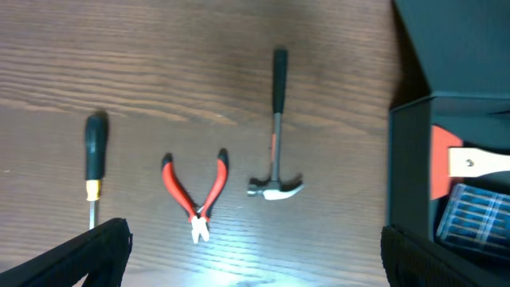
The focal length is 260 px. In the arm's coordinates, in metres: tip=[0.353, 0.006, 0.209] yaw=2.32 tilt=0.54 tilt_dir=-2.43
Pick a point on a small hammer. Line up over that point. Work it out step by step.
Small hammer: at (268, 187)
Spot straight below the gripper: (251, 187)
Gap right in the picture ≈ 0.020 m
Gap up in the picture ≈ 0.001 m
Picture right, in the arm's axes = (cos(yaw), sin(yaw)) = (cos(2.32), sin(2.32)) = (-0.681, 0.732)
Picture up, in the arm's axes = (-sin(yaw), cos(yaw)) = (-0.732, -0.681)
Move = gap right × picture right + gap up × picture up = 0.020 × (-0.681, 0.732) + 0.001 × (-0.732, -0.681) = (-0.014, 0.014) m
Target = tip + move = (0.353, 0.006) + (-0.014, 0.014) = (0.339, 0.020) m
Length of the move = √((-0.014)² + 0.014²) = 0.01980 m
Lined up already (within 0.02 m)? 0.01980 < 0.02, so yes
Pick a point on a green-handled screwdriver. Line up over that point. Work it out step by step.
Green-handled screwdriver: at (96, 126)
Spot straight below the gripper: (251, 187)
Gap right in the picture ≈ -0.181 m
Gap up in the picture ≈ 0.070 m
Picture right, in the arm's axes = (cos(yaw), sin(yaw)) = (cos(2.32), sin(2.32)) = (-0.681, 0.732)
Picture up, in the arm's axes = (-sin(yaw), cos(yaw)) = (-0.732, -0.681)
Move = gap right × picture right + gap up × picture up = -0.181 × (-0.681, 0.732) + 0.070 × (-0.732, -0.681) = (0.072, -0.180) m
Target = tip + move = (0.353, 0.006) + (0.072, -0.180) = (0.425, -0.174) m
Length of the move = √(0.072² + (-0.180)²) = 0.194 m
Lined up already (within 0.02 m)? 0.194 ≥ 0.02, so no
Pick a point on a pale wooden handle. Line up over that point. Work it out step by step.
Pale wooden handle: at (473, 163)
Spot straight below the gripper: (251, 187)
Gap right in the picture ≈ 0.257 m
Gap up in the picture ≈ 0.031 m
Picture right, in the arm's axes = (cos(yaw), sin(yaw)) = (cos(2.32), sin(2.32)) = (-0.681, 0.732)
Picture up, in the arm's axes = (-sin(yaw), cos(yaw)) = (-0.732, -0.681)
Move = gap right × picture right + gap up × picture up = 0.257 × (-0.681, 0.732) + 0.031 × (-0.732, -0.681) = (-0.198, 0.167) m
Target = tip + move = (0.353, 0.006) + (-0.198, 0.167) = (0.155, 0.173) m
Length of the move = √((-0.198)² + 0.167²) = 0.259 m
Lined up already (within 0.02 m)? 0.259 ≥ 0.02, so no
